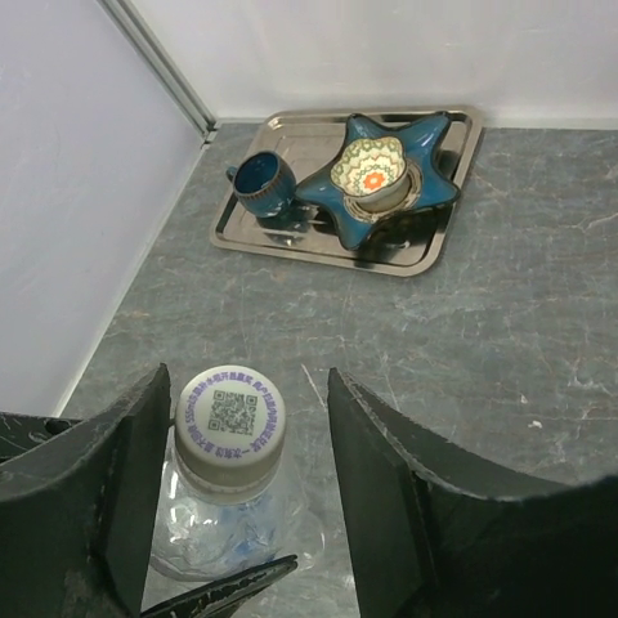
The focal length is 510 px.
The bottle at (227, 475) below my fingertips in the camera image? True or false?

True

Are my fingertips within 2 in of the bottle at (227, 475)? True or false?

True

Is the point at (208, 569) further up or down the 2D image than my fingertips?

Down

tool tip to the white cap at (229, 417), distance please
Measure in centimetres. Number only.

1.9

